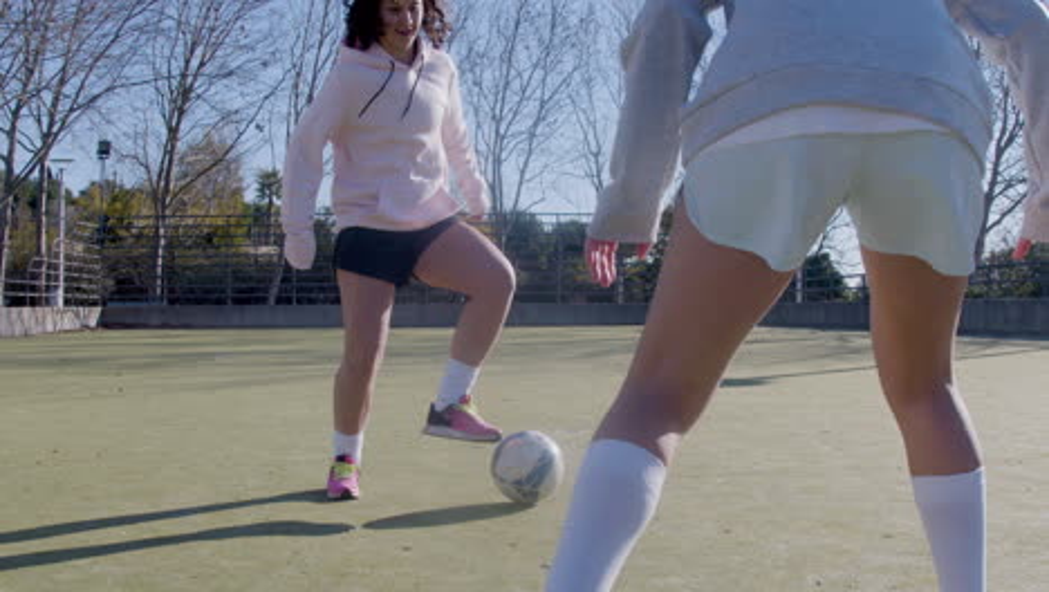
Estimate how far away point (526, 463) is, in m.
2.939
